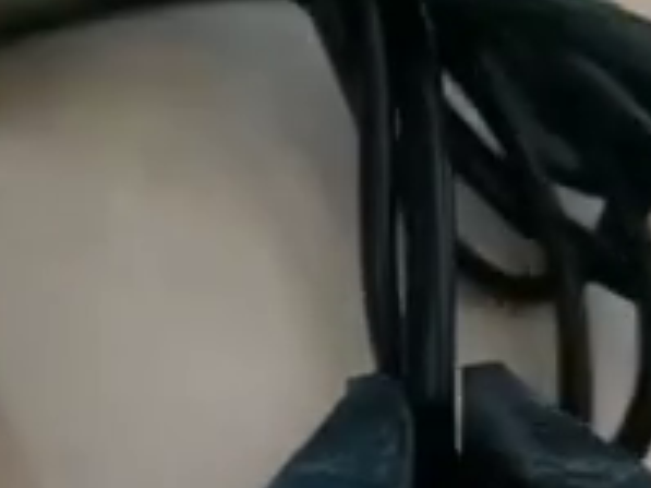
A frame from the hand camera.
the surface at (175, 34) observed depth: 13 centimeters.
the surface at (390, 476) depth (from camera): 8 centimeters.
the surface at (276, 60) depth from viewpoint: 13 centimeters.
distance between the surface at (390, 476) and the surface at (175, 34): 7 centimeters.
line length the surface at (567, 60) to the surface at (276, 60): 4 centimeters.
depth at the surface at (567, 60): 11 centimeters.
